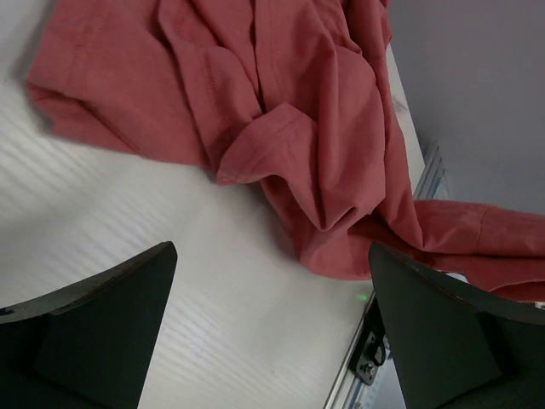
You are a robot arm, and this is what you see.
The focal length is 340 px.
- Order the shirt at column 281, row 111 and the surface at column 4, row 145 by distance to the camera: which is closest? Tell me briefly.
- the surface at column 4, row 145
- depth from camera for the surface at column 362, row 163
Tell me briefly.
- About 244 millimeters from the camera.
- Compute the norm of the vector from the surface at column 362, row 163 to the shirt at column 281, row 111. Tell me briefly.
- They're about 70 millimeters apart.
- Work out how far the surface at column 378, row 55 is from the camera's viewpoint. Tell me briefly.
- Approximately 320 millimeters.
- How far does the surface at column 304, row 155 lie from the point of view of this shot? Tell me briefly.
- Around 229 millimeters.
- How far away does the surface at column 115, row 377 sit from the point where this was shot? Tell me briefly.
- Depth: 96 millimeters.
